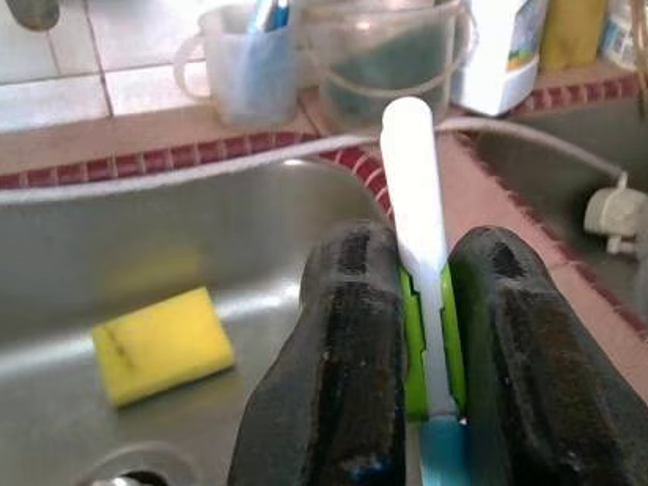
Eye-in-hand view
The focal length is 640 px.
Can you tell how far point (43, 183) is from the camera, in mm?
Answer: 445 mm
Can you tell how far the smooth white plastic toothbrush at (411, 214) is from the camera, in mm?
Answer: 91 mm
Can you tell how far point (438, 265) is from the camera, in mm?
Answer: 91 mm
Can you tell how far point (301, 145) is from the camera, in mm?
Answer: 465 mm
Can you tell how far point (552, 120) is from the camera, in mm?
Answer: 539 mm
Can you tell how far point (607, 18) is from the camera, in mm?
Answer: 582 mm
